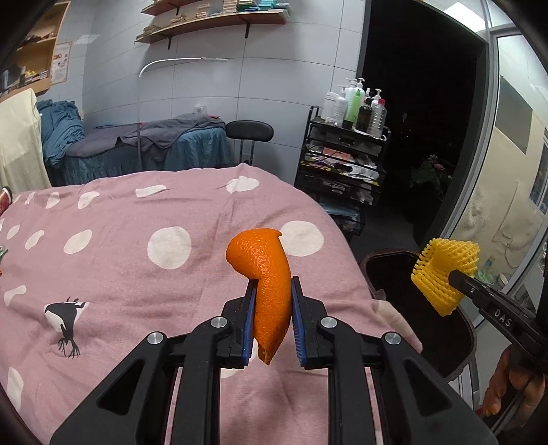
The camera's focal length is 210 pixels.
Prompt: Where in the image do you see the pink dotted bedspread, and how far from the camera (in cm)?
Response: (136,274), 22.7 centimeters

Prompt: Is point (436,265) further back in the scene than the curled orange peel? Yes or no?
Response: yes

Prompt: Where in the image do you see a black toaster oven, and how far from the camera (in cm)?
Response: no black toaster oven in view

